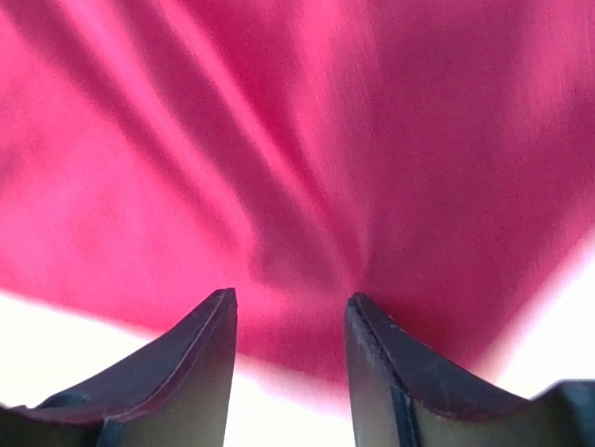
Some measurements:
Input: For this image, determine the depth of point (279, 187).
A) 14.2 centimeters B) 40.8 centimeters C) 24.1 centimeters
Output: A
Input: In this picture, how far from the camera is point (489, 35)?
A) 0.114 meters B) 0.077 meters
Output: A
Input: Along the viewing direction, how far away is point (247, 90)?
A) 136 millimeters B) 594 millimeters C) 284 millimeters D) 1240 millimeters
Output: A
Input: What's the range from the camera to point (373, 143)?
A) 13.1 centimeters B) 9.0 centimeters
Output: A
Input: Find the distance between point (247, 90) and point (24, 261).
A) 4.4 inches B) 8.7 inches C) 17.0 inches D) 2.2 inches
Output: A
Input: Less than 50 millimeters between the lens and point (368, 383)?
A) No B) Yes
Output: A
